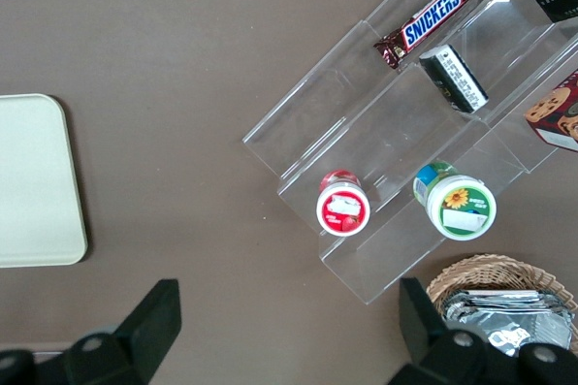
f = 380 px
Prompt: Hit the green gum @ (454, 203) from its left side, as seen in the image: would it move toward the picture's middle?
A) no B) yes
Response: A

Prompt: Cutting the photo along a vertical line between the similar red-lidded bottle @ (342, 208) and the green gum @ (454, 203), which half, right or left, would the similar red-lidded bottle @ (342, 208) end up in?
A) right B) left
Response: B

